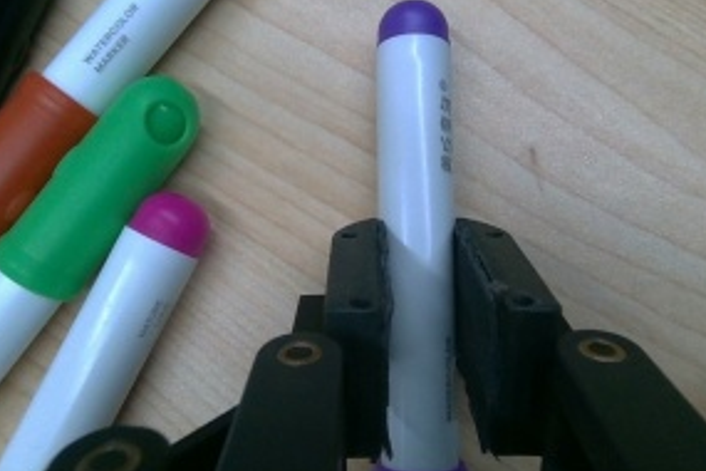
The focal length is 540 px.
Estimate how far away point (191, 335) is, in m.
0.111
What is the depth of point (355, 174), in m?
0.115
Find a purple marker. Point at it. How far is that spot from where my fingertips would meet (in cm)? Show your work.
Where the fingertips would meet: at (413, 257), depth ≈ 11.2 cm
Purple marker: at (139, 283), depth ≈ 9.9 cm
Ahead = object depth − fingertip depth = 9.9 − 11.2 = -1.3 cm
Right of the fingertips ≈ -5.1 cm
Down from the fingertips ≈ 0.4 cm
Straight-line distance = √(ahead² + right² + down²) = √((-1.3)² + (-5.1)² + 0.4²) = 5.3 cm
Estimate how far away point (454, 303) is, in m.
0.087
